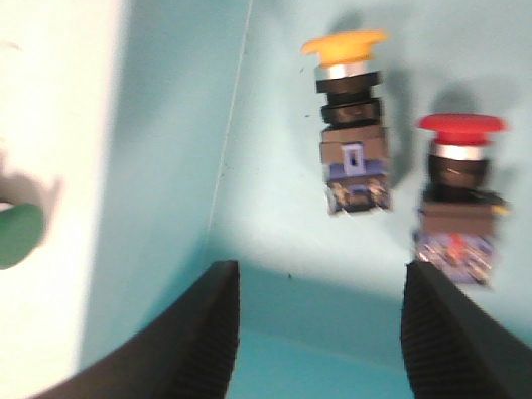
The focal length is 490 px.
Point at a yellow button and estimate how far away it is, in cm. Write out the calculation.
Location: (346, 47)
Edges: (342, 32), (346, 63)
Size in pixels = √((346 − 342)² + (63 − 32)²) = 31 px
Real size ≈ 1.3 cm
Depth = focal length × real size ÷ size in pixels = 490 × 1.3 ÷ 31 = 20.5 cm
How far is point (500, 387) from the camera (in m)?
0.07
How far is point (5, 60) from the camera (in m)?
0.28
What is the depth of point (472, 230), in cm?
21.7
